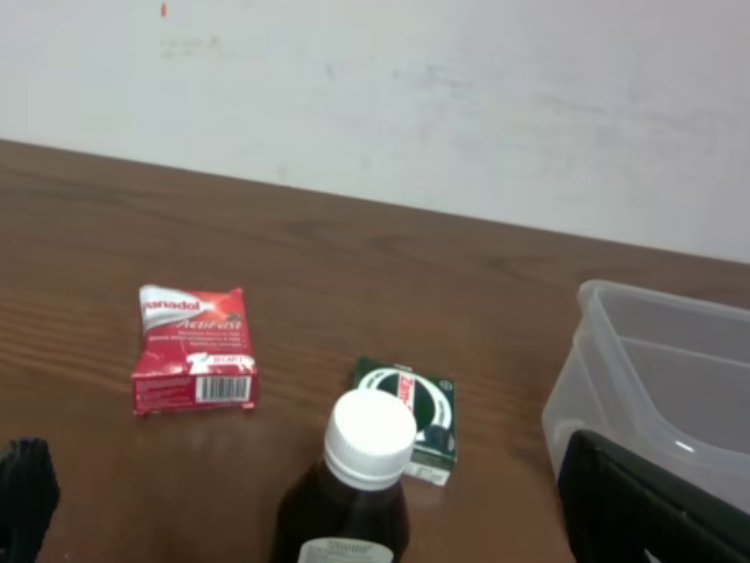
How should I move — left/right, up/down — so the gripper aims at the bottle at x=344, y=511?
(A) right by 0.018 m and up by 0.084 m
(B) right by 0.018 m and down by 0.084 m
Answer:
(B) right by 0.018 m and down by 0.084 m
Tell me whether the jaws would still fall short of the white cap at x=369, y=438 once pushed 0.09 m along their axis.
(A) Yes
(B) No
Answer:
(B) No
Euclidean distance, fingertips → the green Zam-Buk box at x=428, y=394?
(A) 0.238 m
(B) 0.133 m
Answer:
(A) 0.238 m
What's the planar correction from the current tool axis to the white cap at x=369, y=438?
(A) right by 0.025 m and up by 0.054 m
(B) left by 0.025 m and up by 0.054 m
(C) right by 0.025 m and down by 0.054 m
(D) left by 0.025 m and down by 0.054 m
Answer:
(C) right by 0.025 m and down by 0.054 m
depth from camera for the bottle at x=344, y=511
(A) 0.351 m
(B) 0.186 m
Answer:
(B) 0.186 m
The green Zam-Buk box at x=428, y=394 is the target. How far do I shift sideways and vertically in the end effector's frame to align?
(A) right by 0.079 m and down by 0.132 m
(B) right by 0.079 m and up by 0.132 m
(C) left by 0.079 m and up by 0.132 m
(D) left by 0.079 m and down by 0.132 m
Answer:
(A) right by 0.079 m and down by 0.132 m
